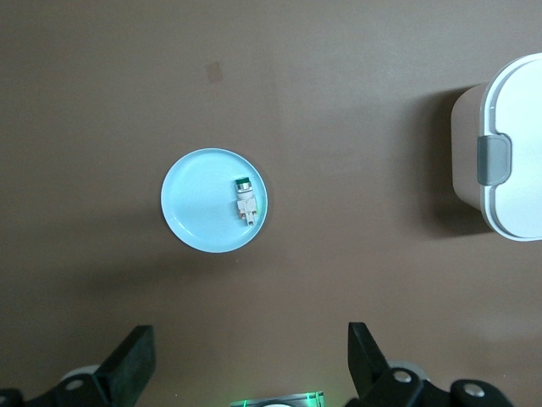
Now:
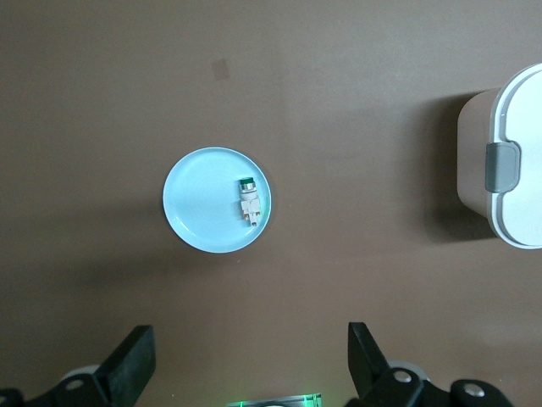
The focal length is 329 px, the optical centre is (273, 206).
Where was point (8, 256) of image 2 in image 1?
[13, 260]
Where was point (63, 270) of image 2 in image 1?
[66, 273]
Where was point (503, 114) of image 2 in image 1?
[492, 107]
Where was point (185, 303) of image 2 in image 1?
[185, 303]
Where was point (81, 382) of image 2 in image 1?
on the gripper
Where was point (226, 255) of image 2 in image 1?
[224, 255]
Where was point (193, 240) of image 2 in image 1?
[192, 240]
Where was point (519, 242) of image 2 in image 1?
[514, 235]
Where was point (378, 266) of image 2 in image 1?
[376, 263]
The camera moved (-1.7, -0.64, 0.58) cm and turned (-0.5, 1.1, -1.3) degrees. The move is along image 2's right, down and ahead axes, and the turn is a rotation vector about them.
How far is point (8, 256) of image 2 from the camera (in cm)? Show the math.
In image 1: (13, 260)
Lens distortion: small
Corrected for the turn = (13, 260) rotated by (0.5, -1.1, 1.3) degrees = (2, 252)
Parallax in x = 2 - 8 = -6 px, too small to triangulate
Depth by eye ≈ 59.7 cm
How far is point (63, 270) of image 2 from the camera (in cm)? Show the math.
In image 1: (66, 273)
Lens distortion: small
Corrected for the turn = (66, 273) rotated by (0.5, -1.1, 1.3) degrees = (56, 266)
Parallax in x = 56 - 63 = -7 px, too small to triangulate
Depth by eye ≈ 60.5 cm
